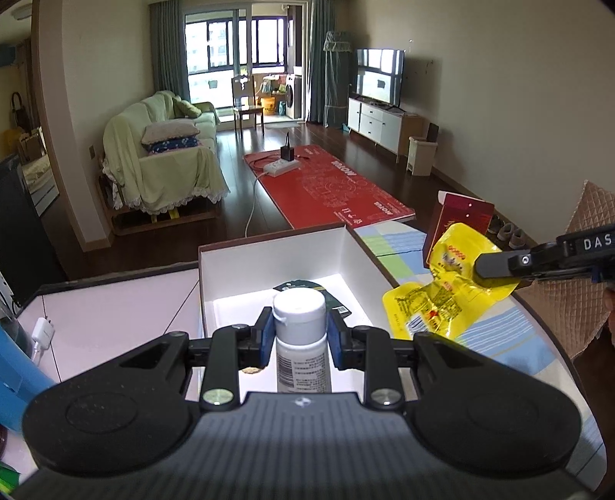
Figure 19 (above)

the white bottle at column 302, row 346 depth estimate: 12.6 centimetres.
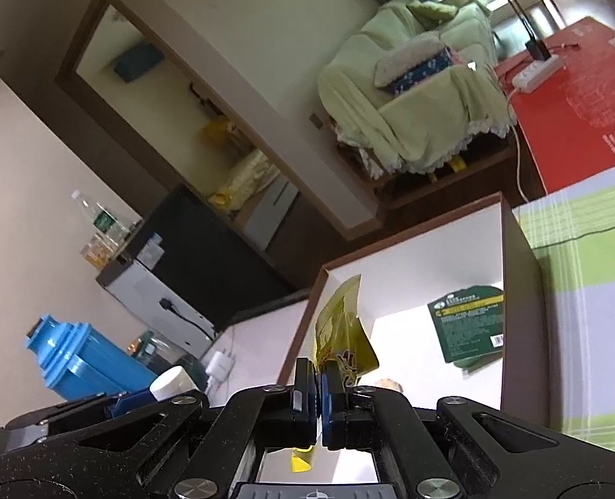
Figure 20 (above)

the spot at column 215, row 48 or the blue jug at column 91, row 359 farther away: The spot at column 215, row 48.
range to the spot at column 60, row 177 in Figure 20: 116.8 centimetres.
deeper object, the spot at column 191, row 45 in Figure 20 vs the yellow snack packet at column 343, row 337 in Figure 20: The spot at column 191, row 45 in Figure 20.
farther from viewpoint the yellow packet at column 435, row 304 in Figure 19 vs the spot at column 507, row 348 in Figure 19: The spot at column 507, row 348 in Figure 19.
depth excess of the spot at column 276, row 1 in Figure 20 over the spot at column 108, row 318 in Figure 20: 130.5 centimetres.
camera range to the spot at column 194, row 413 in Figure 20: 8.4 centimetres.
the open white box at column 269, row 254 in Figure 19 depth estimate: 46.0 centimetres.
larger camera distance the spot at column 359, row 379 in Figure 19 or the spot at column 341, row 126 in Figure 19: The spot at column 341, row 126 in Figure 19.
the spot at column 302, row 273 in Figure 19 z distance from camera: 51.0 centimetres.
